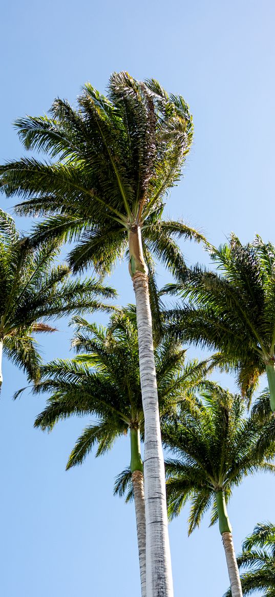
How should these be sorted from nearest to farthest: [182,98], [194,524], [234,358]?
[182,98] < [234,358] < [194,524]

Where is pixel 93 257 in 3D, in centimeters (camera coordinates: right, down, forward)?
(-120, -113, 1677)

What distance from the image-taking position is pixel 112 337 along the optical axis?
1805 cm

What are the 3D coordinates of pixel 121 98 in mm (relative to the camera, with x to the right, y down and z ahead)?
(-380, -4646, 14102)

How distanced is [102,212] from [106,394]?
639 cm

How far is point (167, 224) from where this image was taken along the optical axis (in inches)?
655

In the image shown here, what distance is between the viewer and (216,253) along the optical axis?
17.1 m

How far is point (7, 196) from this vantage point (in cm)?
1531

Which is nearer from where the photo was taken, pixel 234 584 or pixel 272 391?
pixel 272 391

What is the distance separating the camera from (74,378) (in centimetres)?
1912

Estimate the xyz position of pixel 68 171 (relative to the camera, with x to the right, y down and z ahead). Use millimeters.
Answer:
(-1700, -3133, 15055)

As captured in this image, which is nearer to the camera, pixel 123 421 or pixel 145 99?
pixel 145 99

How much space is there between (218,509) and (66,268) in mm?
9683

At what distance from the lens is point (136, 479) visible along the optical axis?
18109 millimetres

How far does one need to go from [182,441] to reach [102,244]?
8032 millimetres

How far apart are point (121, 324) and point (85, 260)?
3.18 metres

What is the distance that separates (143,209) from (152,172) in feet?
3.27

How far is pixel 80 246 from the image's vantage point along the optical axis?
1659cm

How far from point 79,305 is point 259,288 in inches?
232

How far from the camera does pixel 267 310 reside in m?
16.4

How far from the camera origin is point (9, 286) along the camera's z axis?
58.7 feet

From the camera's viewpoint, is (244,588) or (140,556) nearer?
(140,556)

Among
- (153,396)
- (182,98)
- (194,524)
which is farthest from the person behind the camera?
(194,524)
